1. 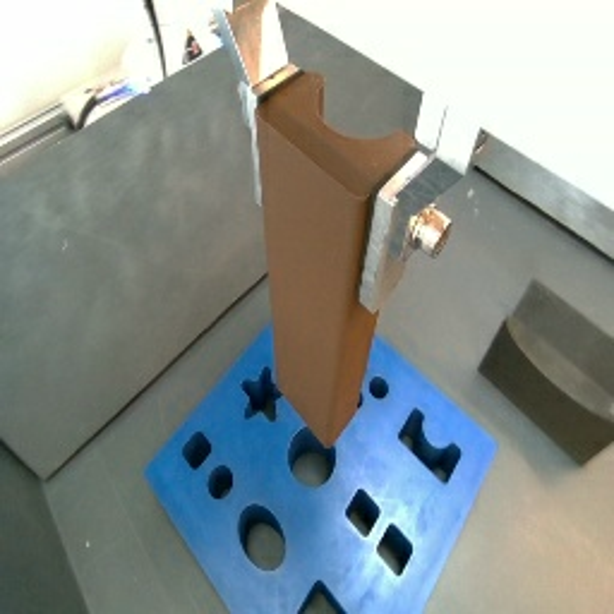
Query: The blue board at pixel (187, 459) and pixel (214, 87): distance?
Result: 30.6 cm
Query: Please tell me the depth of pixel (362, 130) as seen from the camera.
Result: 57.6 cm
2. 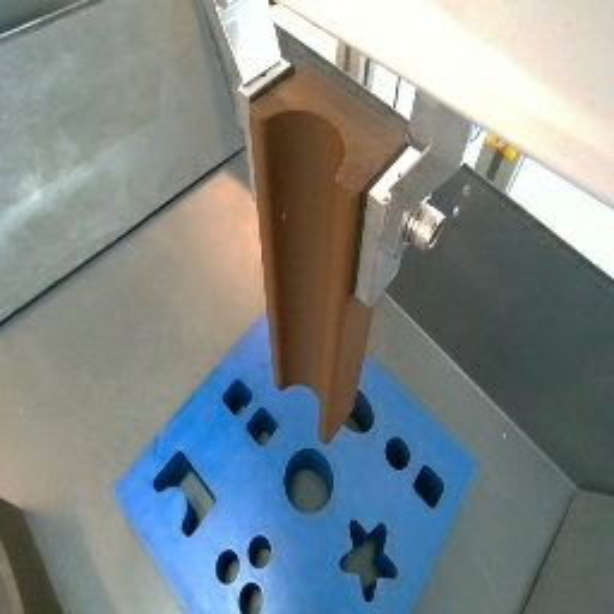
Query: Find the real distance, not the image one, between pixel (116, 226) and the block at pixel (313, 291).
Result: 41.5 cm
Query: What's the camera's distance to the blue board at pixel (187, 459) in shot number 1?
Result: 35.7 cm
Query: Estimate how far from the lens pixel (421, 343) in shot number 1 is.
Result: 45.1 cm
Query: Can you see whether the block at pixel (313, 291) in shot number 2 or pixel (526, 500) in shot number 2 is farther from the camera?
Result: Pixel (526, 500) in shot number 2
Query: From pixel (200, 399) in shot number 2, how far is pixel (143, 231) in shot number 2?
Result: 24.0 cm
